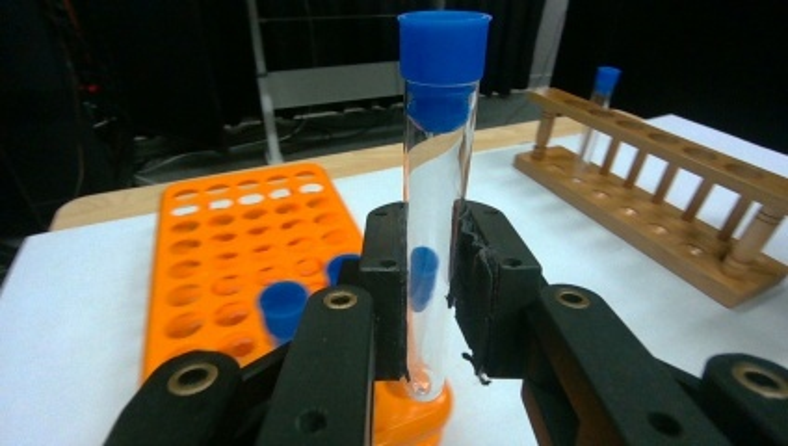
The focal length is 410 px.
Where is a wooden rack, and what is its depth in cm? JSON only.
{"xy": [720, 262], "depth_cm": 30.3}
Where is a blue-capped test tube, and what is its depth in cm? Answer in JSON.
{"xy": [441, 34], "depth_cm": 5.7}
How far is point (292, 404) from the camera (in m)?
0.051
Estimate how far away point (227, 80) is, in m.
1.939
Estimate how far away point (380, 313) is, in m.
0.082
